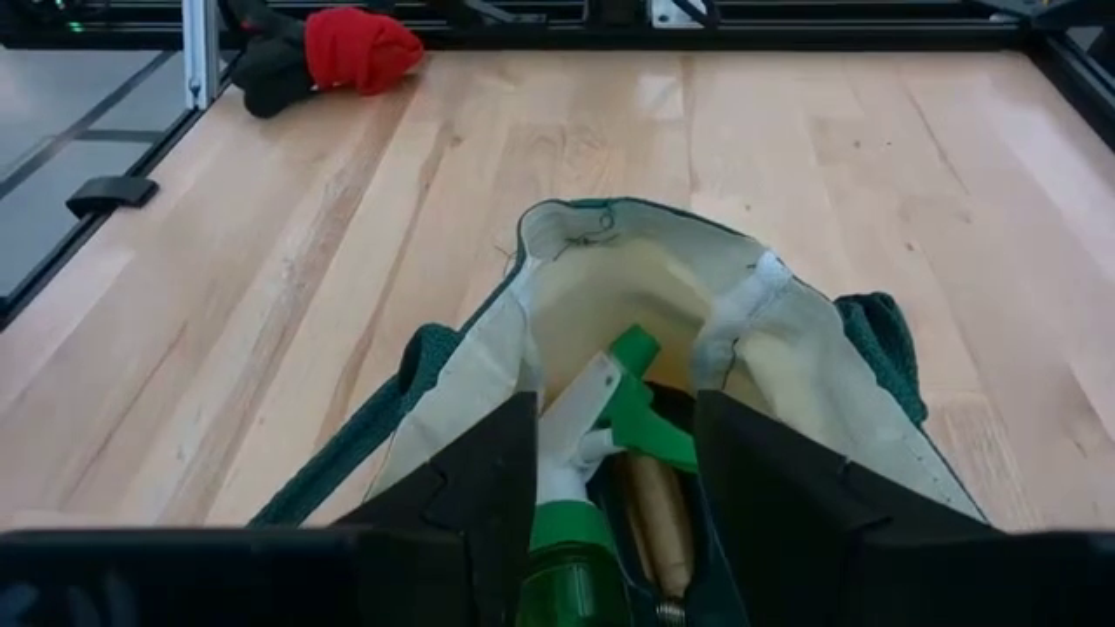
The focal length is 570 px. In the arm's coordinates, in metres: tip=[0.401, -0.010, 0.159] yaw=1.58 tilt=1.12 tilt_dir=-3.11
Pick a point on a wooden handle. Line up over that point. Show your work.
Wooden handle: pixel (654, 505)
Going straight down, the gripper lands at: (608, 553)
Offset right in the picture ≈ 0.017 m
Offset up in the picture ≈ 0.022 m
Picture right, in the arm's axes = (cos(yaw), sin(yaw)) = (cos(1.58), sin(1.58)) = (-0.009, 1.000)
Picture up, in the arm's axes = (-sin(yaw), cos(yaw)) = (-1.000, -0.009)
Move = offset right · picture right + offset up · picture up = 0.017 · (-0.009, 1.000) + 0.022 · (-1.000, -0.009) = (-0.022, 0.017) m
Goal = tip + move = (0.401, -0.010) + (-0.022, 0.017) = (0.379, 0.007) m
Distance to move = √((-0.022)² + 0.017²) = 0.028 m
Lined up before the move (within 0.02 m)? 0.028 ≥ 0.02, so no
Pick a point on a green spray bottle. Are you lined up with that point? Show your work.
Green spray bottle: pixel (575, 521)
Going straight down, the gripper lands at: (608, 553)
Offset right in the picture ≈ -0.009 m
Offset up in the picture ≈ 0.009 m
Picture right, in the arm's axes = (cos(yaw), sin(yaw)) = (cos(1.58), sin(1.58)) = (-0.009, 1.000)
Picture up, in the arm's axes = (-sin(yaw), cos(yaw)) = (-1.000, -0.009)
Move = offset right · picture right + offset up · picture up = -0.009 · (-0.009, 1.000) + 0.009 · (-1.000, -0.009) = (-0.009, -0.009) m
Goal = tip + move = (0.401, -0.010) + (-0.009, -0.009) = (0.392, -0.019) m
Distance to move = √((-0.009)² + (-0.009)²) = 0.013 m
Lined up (within 0.02 m)? 0.013 < 0.02, so yes
